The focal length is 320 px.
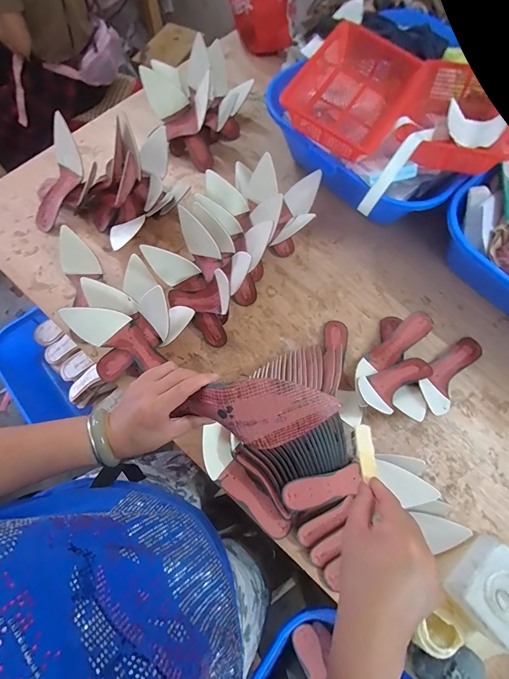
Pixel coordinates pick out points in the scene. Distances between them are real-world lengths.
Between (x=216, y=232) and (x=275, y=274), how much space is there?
0.183 meters

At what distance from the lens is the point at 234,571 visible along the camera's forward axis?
1.556 ft

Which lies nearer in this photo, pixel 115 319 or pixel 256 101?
pixel 115 319

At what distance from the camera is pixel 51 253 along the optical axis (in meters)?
0.791

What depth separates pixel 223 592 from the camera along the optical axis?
32.7 cm

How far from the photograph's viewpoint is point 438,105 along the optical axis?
82.1cm

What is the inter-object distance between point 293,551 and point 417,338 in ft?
1.615

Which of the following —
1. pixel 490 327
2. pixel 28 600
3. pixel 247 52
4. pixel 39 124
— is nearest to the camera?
pixel 28 600

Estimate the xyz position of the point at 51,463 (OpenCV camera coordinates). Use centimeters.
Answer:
(-22.2, 13.6, 35.3)

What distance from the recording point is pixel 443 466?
0.664 metres

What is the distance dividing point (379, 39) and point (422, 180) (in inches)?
14.76

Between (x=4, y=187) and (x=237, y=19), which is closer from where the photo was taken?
(x=4, y=187)

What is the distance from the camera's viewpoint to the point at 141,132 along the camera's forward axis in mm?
896

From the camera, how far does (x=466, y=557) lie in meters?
0.532

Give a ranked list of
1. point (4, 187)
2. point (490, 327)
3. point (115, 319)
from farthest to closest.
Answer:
point (4, 187) → point (490, 327) → point (115, 319)

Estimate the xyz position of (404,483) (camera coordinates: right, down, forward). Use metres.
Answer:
(0.270, 0.258, 0.576)

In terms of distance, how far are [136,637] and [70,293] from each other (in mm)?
740

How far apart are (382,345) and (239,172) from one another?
0.548m

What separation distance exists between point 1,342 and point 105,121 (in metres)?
0.973

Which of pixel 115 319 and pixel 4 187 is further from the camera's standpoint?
pixel 4 187

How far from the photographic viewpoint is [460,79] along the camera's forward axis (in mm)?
796

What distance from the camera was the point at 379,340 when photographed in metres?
0.751

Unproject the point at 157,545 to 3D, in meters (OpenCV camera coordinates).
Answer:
(-0.086, 0.182, 0.283)
